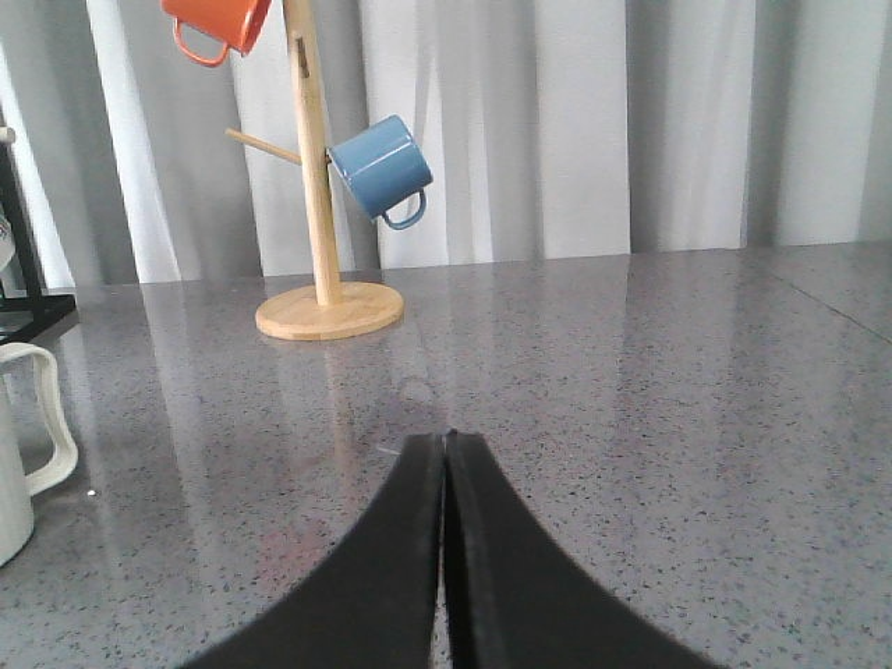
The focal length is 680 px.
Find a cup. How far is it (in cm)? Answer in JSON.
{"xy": [379, 163], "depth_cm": 55.6}
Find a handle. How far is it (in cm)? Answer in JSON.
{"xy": [57, 470], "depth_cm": 35.4}
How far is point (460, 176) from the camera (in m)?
0.73
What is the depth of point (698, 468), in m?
0.35
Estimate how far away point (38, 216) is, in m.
0.72
